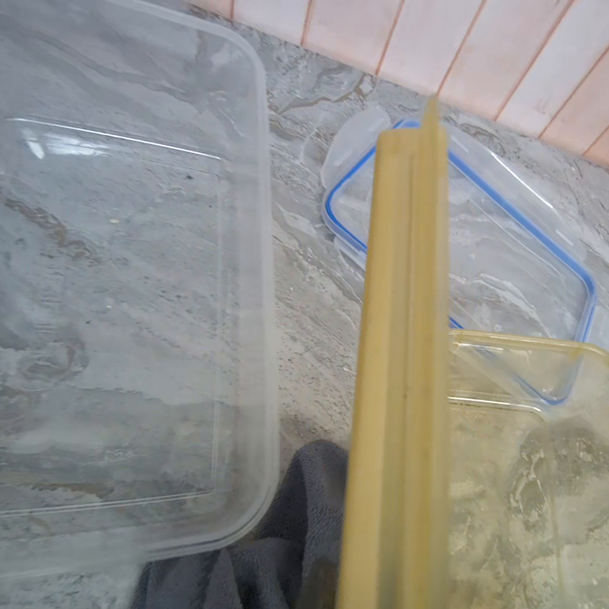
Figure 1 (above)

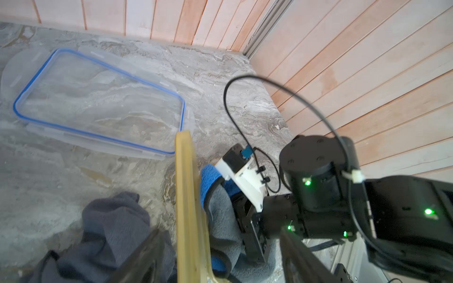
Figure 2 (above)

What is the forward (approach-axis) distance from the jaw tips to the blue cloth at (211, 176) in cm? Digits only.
11.4

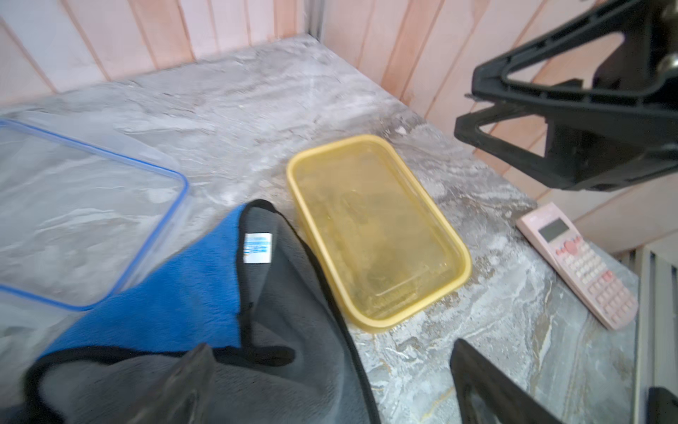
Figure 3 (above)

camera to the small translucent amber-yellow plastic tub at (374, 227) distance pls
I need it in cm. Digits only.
29.2

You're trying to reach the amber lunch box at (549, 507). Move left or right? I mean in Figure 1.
right

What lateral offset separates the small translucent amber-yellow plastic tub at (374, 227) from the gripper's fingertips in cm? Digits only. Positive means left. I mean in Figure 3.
-5.1

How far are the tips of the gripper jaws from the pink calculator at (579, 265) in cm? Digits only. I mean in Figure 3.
38.3

